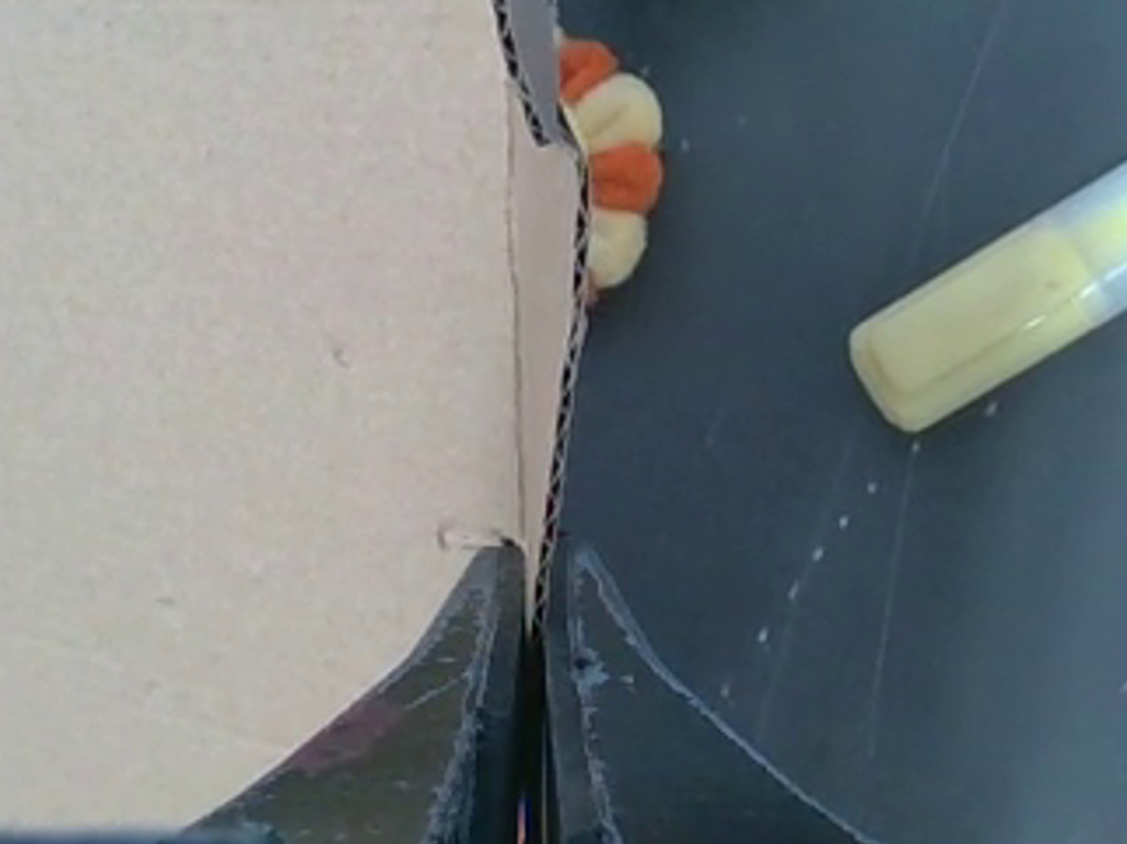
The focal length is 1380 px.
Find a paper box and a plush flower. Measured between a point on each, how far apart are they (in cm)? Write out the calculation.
Paper box: at (19, 204), depth ≈ 20.5 cm
Plush flower: at (610, 106), depth ≈ 28.9 cm
Gap in the image plane ≈ 9.6 cm
Depth gap = 28.9 - 20.5 = 8.4 cm
Straight-line distance = √(gap in the image plane² + depth gap²) = √(9.6² + 8.4²) = 12.8 cm
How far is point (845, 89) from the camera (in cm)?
28.8
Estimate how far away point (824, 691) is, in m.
0.269
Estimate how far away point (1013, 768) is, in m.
0.254
